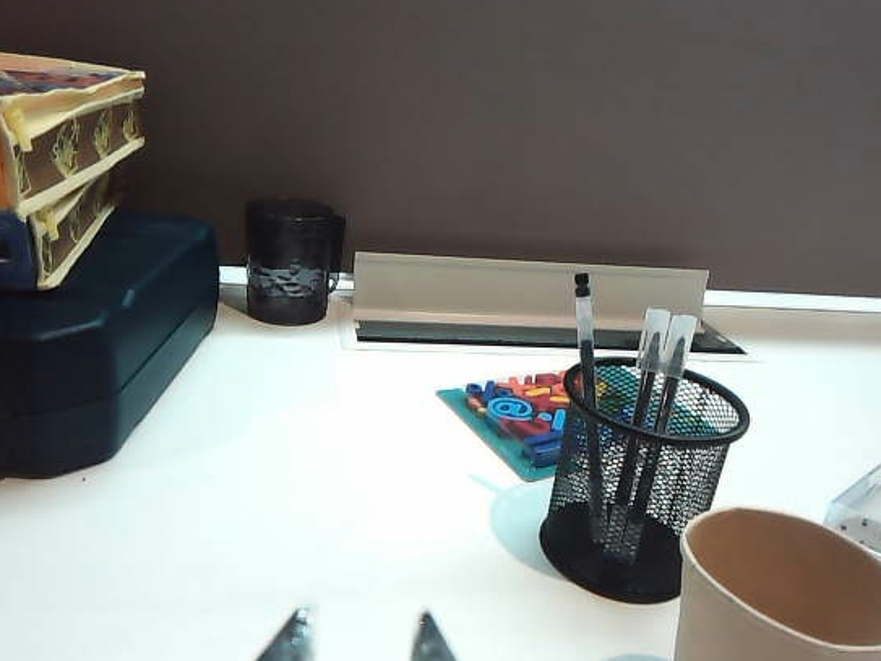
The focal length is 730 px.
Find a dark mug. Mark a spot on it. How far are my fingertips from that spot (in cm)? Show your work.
Where the fingertips would meet: pixel (362, 641), depth: about 9.5 cm
Dark mug: pixel (296, 237), depth: about 63.7 cm
Ahead = object depth - fingertip depth = 63.7 - 9.5 = 54.2 cm
Right of the fingertips: about -11.0 cm
Down from the fingertips: about -13.2 cm
Distance = sqrt(ahead^2 + right^2 + down^2) = sqrt(54.2^2 + (-11.0)^2 + (-13.2)^2) = 56.9 cm
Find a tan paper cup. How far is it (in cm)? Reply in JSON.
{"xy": [794, 613], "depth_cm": 29.4}
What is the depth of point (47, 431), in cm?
40.5
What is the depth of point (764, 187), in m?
0.77
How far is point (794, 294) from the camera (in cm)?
83.5
